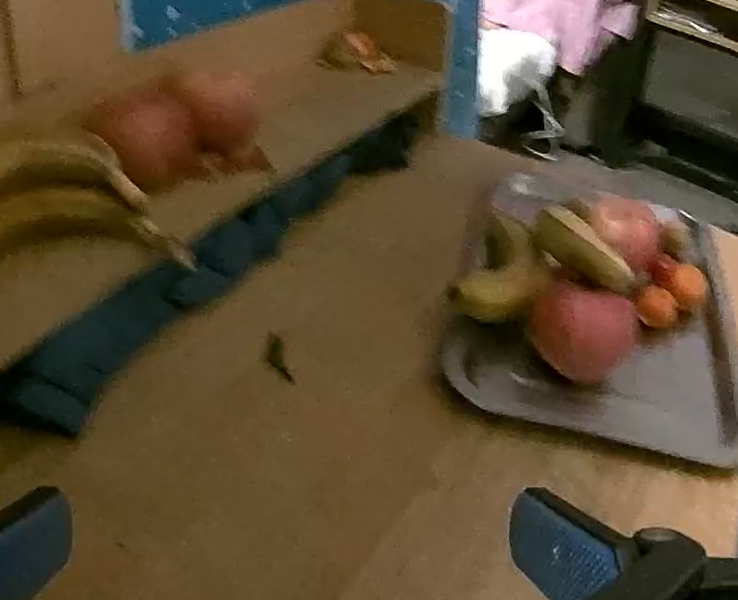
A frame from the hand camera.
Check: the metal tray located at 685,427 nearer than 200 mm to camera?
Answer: nope
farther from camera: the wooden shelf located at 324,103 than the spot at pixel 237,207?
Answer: yep
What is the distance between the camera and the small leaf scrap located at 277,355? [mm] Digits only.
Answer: 423
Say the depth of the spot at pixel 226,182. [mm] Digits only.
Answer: 455
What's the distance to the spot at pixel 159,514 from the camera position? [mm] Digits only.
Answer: 323
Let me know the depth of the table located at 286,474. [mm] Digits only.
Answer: 352
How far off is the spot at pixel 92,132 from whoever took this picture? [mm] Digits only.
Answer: 406
